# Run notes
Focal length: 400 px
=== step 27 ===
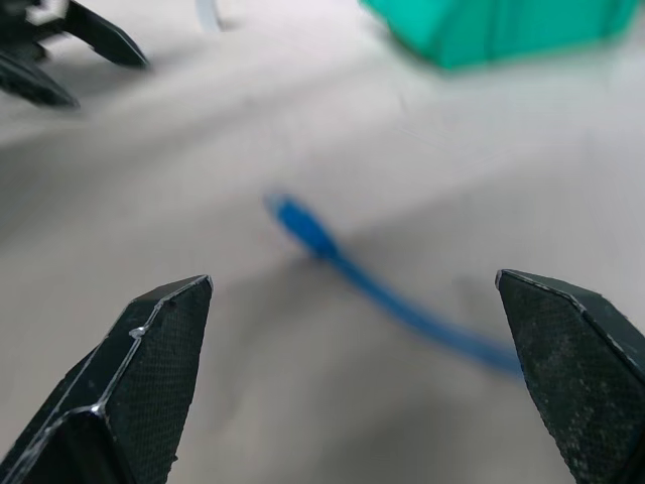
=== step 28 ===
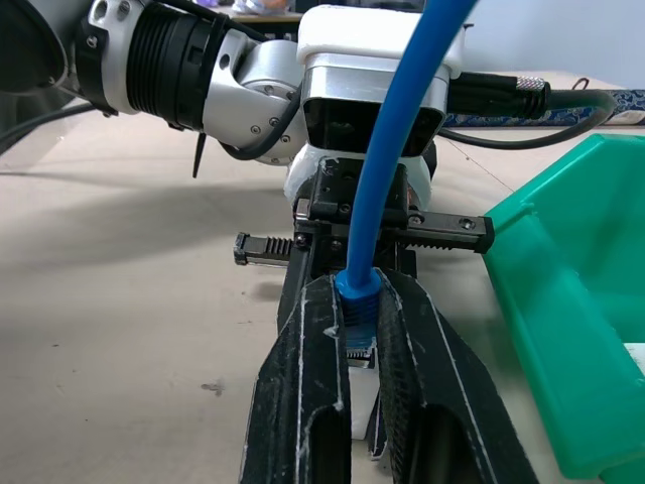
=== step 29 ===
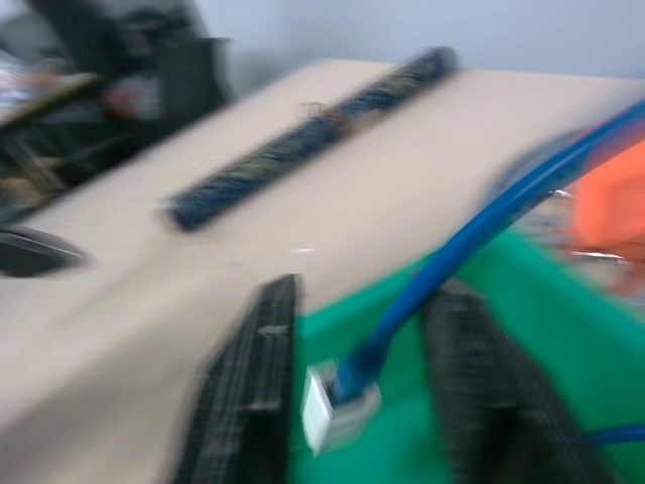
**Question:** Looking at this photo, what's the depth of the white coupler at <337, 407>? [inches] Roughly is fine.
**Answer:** roughly 4in

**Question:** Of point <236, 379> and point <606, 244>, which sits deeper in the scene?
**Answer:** point <606, 244>

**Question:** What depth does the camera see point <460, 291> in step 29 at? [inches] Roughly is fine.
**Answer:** roughly 3in

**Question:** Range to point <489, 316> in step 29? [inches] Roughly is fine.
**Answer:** roughly 3in

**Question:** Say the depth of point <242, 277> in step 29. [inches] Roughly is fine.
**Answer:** roughly 14in

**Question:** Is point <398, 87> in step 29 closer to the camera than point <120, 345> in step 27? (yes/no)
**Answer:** no

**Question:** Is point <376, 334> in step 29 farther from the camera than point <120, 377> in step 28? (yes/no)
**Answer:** no

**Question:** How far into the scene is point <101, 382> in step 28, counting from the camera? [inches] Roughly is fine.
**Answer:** roughly 6in

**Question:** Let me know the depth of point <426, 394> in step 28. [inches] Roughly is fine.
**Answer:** roughly 2in

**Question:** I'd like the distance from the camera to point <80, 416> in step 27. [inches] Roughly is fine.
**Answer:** roughly 2in

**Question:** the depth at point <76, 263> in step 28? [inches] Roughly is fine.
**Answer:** roughly 8in

